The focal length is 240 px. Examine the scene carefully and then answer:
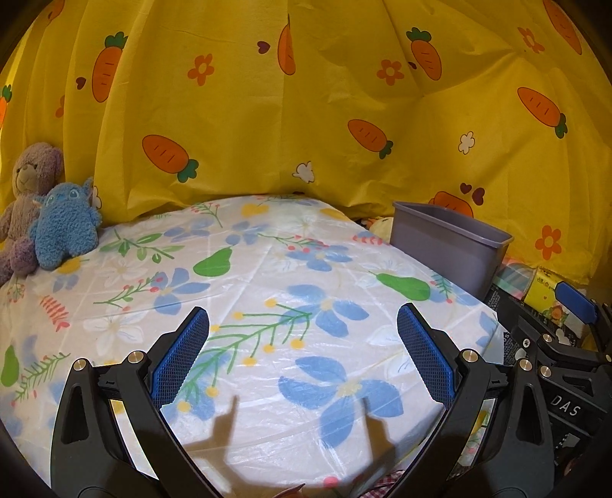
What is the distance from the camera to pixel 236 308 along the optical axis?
0.26m

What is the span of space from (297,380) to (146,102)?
1.999ft

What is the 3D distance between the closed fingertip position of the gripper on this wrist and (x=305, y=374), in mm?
102

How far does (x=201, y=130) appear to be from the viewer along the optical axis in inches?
18.50

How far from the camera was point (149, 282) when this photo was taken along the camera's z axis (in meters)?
0.29

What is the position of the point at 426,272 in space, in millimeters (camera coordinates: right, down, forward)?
(204, 46, 346)

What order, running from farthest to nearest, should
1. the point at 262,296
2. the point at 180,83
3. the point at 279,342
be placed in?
1. the point at 180,83
2. the point at 262,296
3. the point at 279,342

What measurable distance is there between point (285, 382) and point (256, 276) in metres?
0.17

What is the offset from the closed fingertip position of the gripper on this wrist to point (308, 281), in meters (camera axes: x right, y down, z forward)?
(0.008, 0.017, 0.190)

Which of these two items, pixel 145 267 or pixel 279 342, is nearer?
pixel 279 342

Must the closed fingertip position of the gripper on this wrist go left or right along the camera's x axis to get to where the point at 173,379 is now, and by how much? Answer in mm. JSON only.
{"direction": "left", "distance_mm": 49}

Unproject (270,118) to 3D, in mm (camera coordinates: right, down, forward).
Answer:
(-71, -272, 451)

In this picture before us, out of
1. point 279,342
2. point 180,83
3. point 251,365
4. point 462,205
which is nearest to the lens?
point 251,365

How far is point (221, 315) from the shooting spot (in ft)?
0.81

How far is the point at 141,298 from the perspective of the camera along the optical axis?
0.25m

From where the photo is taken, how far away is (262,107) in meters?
0.43

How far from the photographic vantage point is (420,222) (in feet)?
1.21

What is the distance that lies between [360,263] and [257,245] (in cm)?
17.9

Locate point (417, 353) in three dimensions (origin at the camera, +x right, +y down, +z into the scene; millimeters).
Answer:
(49, 47, 84)

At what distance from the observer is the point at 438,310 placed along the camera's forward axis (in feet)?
0.87

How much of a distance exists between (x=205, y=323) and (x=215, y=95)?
0.52 m

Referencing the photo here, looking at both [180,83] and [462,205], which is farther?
[462,205]

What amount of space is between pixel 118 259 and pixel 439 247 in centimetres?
56.6

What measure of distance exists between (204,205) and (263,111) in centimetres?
25.9

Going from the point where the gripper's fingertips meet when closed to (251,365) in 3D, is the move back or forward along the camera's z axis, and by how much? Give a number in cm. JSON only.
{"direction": "forward", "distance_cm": 6.2}

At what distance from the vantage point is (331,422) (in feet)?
0.47

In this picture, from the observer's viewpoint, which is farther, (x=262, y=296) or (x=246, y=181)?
(x=246, y=181)
